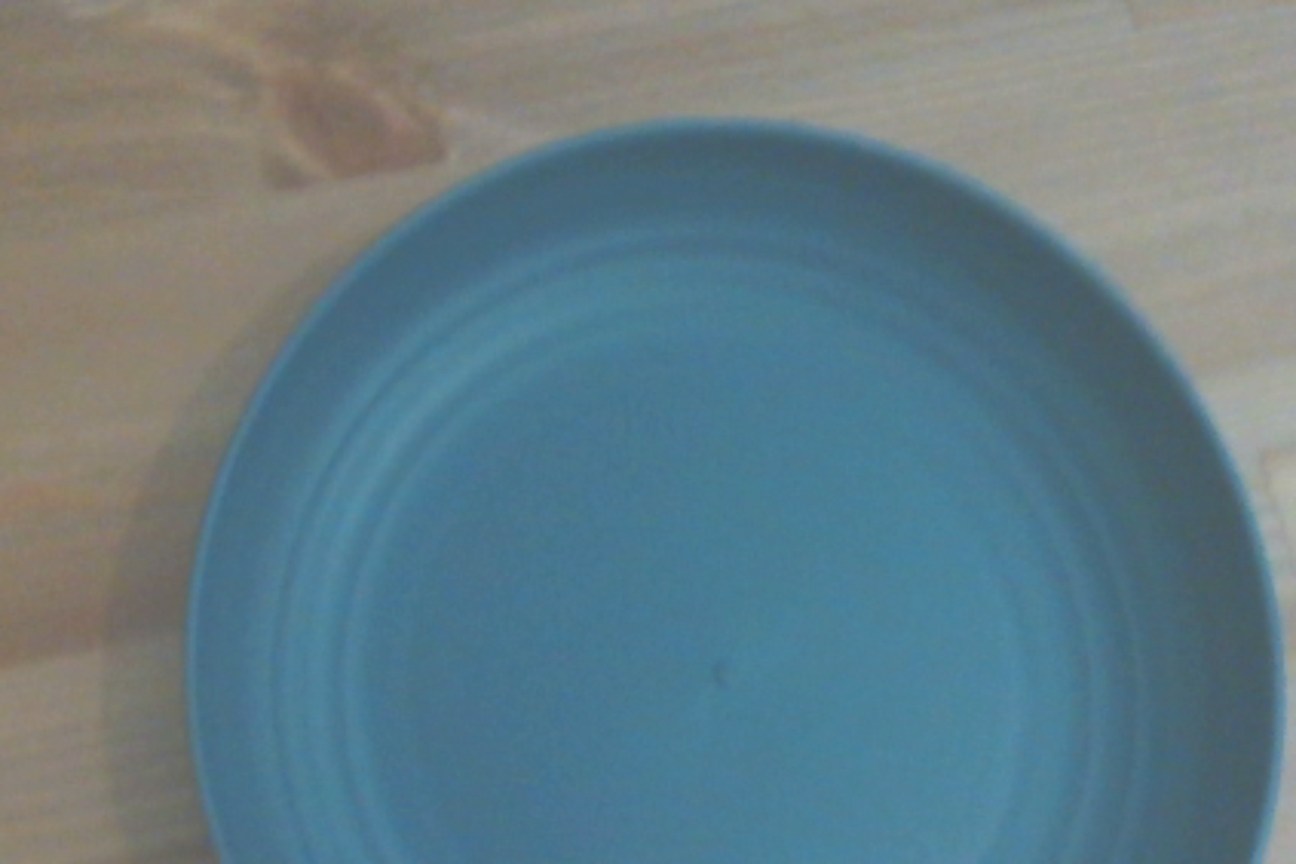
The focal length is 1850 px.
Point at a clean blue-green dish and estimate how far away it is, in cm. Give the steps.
Pixel: (739, 635)
Edge pixels: (188, 680), (1279, 680)
Apparent span = 1279 - 188 = 1091 px
True span ≈ 19.6 cm
Depth = focal length * true span / apparent span = 1850 * 19.6 / 1091 = 33.2 cm
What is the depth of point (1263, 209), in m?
0.390
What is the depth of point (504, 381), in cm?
35.5
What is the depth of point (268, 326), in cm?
36.1
